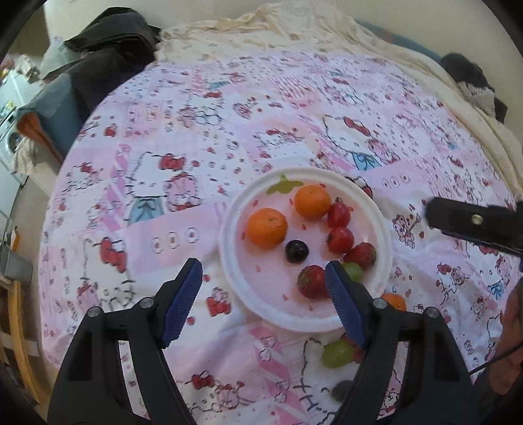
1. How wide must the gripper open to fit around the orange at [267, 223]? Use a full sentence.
In reality, the orange at [267, 223] is 0.043 m wide.
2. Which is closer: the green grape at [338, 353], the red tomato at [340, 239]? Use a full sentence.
Of the red tomato at [340, 239] and the green grape at [338, 353], the one nearer the lens is the green grape.
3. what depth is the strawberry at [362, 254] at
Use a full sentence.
Measured from the camera, the strawberry at [362, 254] is 0.198 m away.
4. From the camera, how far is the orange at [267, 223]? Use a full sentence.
Measured from the camera, the orange at [267, 223] is 0.205 m away.
